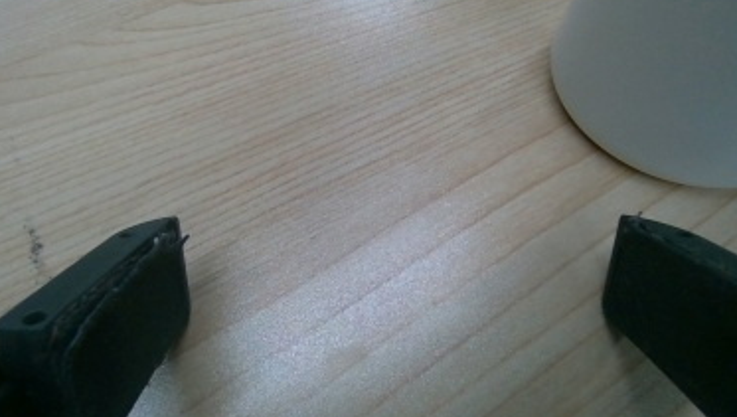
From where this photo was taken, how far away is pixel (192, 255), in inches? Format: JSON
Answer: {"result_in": 4.2}
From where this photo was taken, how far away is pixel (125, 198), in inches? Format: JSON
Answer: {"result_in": 4.3}
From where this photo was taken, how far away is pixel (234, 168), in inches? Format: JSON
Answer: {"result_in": 4.6}
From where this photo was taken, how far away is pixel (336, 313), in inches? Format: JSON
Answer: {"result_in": 4.0}
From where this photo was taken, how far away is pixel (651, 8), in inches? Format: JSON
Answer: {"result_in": 3.9}
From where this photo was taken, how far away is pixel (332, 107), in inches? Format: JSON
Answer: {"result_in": 5.1}
